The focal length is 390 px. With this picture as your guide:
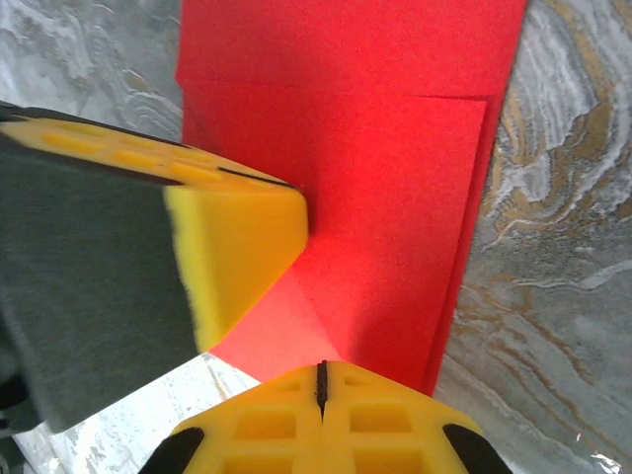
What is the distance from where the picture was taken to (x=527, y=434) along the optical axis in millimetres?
83

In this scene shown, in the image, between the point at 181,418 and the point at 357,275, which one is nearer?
the point at 357,275

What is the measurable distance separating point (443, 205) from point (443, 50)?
0.104ft

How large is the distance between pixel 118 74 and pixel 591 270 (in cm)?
15.5

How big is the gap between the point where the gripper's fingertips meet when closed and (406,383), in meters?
0.021

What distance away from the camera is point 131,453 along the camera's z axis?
7.30 inches

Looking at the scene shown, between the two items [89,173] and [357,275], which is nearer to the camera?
[89,173]

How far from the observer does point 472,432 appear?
0.199ft

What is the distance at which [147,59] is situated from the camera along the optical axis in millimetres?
129

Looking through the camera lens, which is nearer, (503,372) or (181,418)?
(503,372)

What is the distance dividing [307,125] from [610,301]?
0.247ft

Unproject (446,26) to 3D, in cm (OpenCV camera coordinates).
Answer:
(2.6, -4.2, 7.7)

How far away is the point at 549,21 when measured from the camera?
2.69 inches

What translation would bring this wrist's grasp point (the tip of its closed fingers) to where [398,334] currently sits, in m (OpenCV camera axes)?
(0.019, -0.012, 0.001)

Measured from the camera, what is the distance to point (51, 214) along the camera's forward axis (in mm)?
61

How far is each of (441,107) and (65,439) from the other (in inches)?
10.86

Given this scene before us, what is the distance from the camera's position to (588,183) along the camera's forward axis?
0.069 meters

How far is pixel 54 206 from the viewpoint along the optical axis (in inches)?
2.40

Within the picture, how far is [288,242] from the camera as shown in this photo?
0.094m

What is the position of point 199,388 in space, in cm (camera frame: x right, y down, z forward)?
(-4.5, 5.7, 14.6)

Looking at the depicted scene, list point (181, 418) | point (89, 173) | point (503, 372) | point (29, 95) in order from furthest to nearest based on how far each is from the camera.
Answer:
point (29, 95)
point (181, 418)
point (503, 372)
point (89, 173)

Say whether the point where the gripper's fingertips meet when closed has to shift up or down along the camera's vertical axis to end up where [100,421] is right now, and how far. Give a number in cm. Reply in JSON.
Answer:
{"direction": "down", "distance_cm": 6.0}

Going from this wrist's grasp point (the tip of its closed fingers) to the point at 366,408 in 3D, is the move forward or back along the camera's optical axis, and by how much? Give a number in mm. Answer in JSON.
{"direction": "back", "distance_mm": 22}

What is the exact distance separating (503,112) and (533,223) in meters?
0.023

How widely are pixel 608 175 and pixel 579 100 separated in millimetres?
14

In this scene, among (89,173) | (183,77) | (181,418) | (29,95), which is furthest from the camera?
(29,95)

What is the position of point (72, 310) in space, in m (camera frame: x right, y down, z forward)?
(-0.044, 0.013, 0.068)
